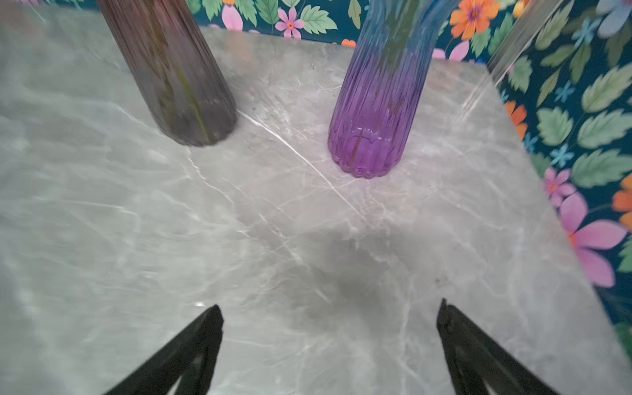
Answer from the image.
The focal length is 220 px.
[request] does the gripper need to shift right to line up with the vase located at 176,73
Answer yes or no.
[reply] no
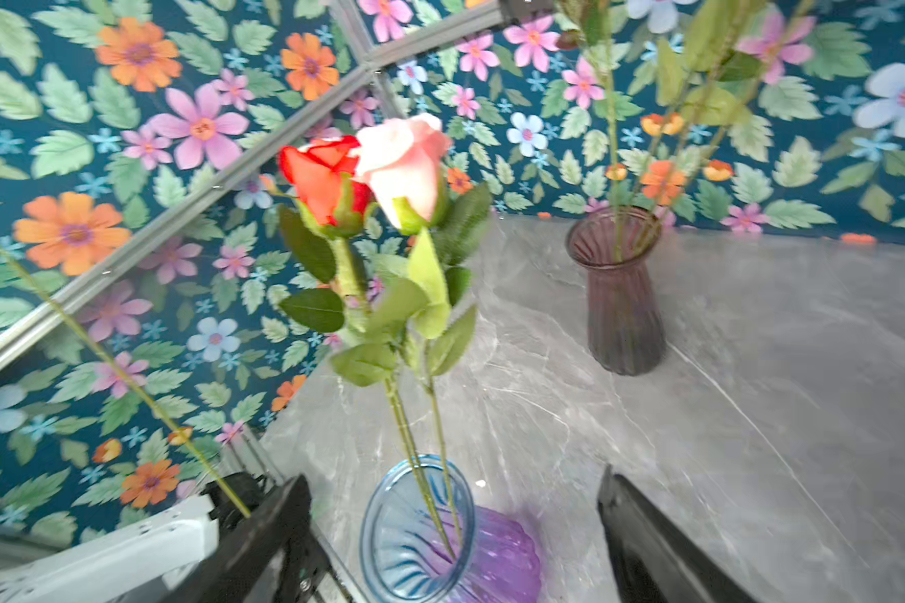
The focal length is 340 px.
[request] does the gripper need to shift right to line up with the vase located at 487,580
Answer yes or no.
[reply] yes
